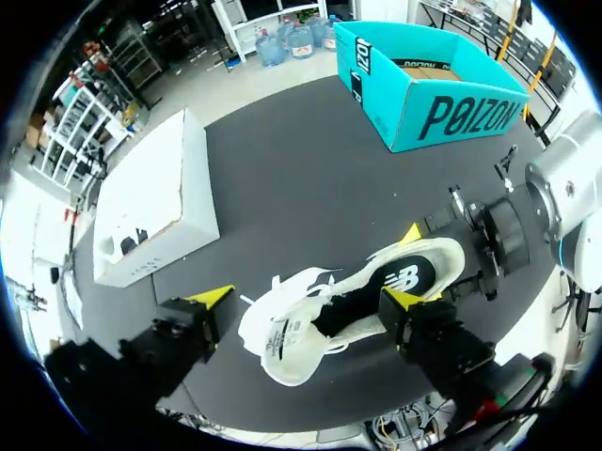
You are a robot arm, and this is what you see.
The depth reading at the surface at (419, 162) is 30 centimeters.
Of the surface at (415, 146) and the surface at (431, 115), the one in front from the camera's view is the surface at (431, 115).
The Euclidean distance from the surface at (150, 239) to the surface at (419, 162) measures 47 centimeters.
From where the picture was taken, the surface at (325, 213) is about 30 centimeters away.
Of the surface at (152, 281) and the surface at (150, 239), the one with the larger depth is the surface at (152, 281).
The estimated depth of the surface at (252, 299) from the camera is 28 centimeters.
